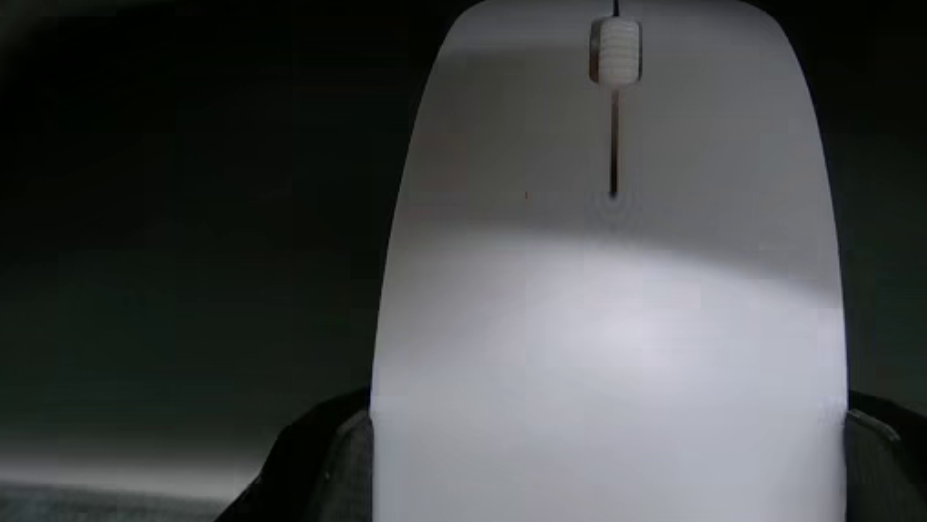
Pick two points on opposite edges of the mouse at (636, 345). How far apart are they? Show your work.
Physical size ~ 5.1 cm
Opposite edges: (376, 338), (845, 352)
Size in pixels = sqrt((845 - 376)**2 + (352 - 338)**2) = 469 px
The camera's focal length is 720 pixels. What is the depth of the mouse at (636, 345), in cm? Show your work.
Distance = focal length * physical size / size in pixels = 720 * 5.1 / 469 = 7.8 cm
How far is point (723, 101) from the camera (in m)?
0.09
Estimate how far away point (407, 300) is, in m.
0.08
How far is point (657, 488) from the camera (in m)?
0.07
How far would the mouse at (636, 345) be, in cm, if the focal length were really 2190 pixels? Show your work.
Distance = focal length * physical size / size in pixels = 2190 * 5.1 / 469 = 23.8 cm
